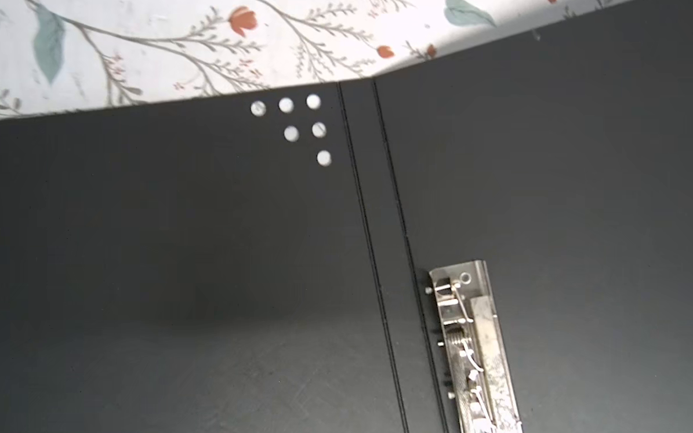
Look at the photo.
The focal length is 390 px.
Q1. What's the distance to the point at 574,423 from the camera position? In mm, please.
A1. Around 212 millimetres.

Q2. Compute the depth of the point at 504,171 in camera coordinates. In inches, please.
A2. Around 9.1 inches.

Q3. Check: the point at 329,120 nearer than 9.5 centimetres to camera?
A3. Nope.

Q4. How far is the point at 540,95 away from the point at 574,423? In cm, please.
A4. Around 17.0 centimetres.

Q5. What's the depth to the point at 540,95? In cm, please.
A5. Around 24.6 centimetres.

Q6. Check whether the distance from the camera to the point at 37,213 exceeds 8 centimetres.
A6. Yep.

